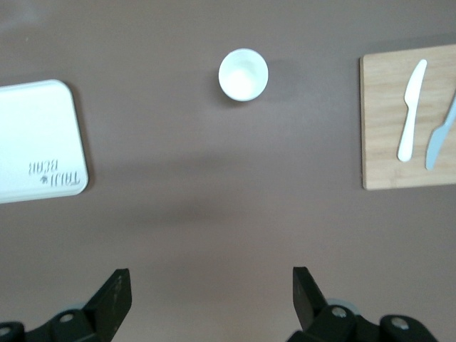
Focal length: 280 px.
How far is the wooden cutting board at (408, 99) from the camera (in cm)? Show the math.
True size ~ 23.9 cm
Edges: (407, 50), (410, 187)
Size in pixels = sqrt((410 - 407)**2 + (187 - 50)**2) = 137 px
Depth = focal length * true size / size in pixels = 280 * 23.9 / 137 = 48.8 cm
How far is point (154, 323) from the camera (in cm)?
58.7
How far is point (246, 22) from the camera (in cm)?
49.0
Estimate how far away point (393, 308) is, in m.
0.549
